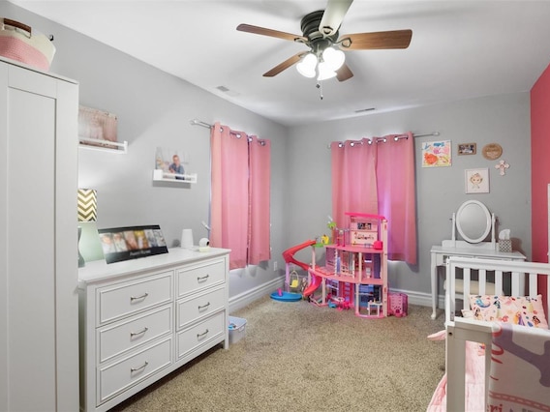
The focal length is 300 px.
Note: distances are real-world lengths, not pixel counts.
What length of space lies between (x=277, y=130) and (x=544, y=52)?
9.65ft

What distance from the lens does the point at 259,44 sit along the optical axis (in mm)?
2239

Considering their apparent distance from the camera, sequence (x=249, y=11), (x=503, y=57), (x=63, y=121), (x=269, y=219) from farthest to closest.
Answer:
(x=269, y=219)
(x=503, y=57)
(x=249, y=11)
(x=63, y=121)

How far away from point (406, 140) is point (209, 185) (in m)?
2.41

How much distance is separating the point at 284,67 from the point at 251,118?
1.82m

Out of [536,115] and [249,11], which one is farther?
[536,115]

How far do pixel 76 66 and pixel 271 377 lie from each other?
258cm

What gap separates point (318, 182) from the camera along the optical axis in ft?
14.4

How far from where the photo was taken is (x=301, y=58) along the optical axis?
198 cm

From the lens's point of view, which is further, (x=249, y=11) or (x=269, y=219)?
(x=269, y=219)

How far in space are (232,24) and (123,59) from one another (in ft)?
3.28

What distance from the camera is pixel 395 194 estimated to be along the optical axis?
3.75 metres

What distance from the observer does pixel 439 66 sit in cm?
259

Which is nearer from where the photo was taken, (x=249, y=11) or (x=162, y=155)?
(x=249, y=11)

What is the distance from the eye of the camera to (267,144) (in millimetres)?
4005

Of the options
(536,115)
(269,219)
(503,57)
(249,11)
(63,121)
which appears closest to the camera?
(63,121)

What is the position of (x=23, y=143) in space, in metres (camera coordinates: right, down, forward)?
(-1.18, -0.29, 1.41)

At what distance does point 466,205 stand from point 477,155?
59cm

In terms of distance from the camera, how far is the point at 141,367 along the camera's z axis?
192 centimetres

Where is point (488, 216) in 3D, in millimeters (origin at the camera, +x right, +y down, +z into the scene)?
(2368, 112, 3314)

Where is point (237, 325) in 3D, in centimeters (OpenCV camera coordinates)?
(-34, 110, 275)

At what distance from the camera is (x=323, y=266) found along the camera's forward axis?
4.34 metres

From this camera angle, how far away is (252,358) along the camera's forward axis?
7.92ft
